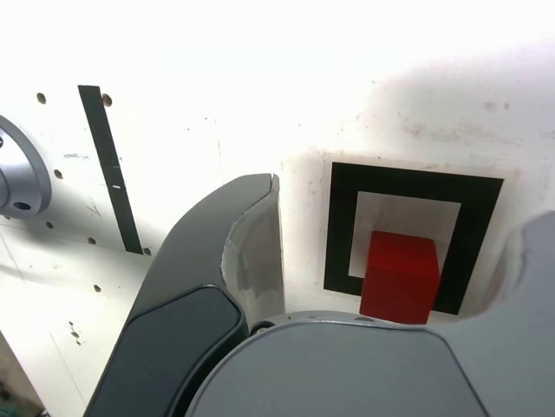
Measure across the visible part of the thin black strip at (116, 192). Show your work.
Real span ≈ 14.8 cm
Endpoints: (88, 86), (132, 252)
Apparent span = √((132 - 88)² + (252 - 86)²) = 172 px
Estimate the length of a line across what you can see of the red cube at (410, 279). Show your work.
Real span ≈ 4.0 cm
Endpoints: (366, 272), (438, 284)
Apparent span = √((438 - 366)² + (284 - 272)²) = 73 px
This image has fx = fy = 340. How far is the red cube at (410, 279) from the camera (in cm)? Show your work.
Depth = focal length · real span / apparent span = 340 · 4.0 / 73 = 18.6 cm
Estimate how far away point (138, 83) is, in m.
0.233
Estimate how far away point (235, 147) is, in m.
0.232
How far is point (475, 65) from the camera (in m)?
0.169
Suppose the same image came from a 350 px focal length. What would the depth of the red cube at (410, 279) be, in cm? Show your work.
Depth = focal length · real span / apparent span = 350 · 4.0 / 73 = 19.2 cm
